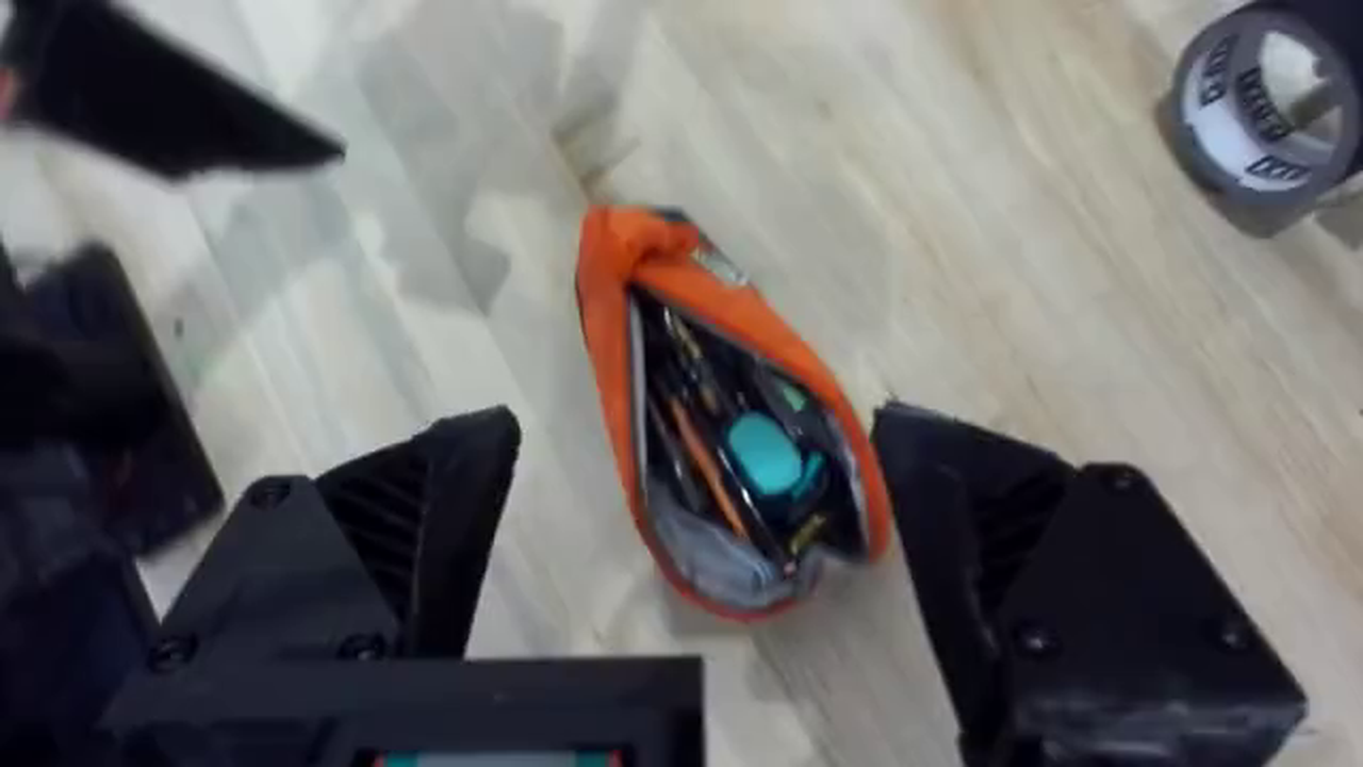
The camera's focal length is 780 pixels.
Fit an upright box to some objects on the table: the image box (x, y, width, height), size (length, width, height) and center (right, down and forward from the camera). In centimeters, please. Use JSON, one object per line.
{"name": "orange pencil case", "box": [577, 207, 313, 413], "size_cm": [21.0, 11.4, 9.8], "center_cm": [2.2, 0.6, 39.4]}

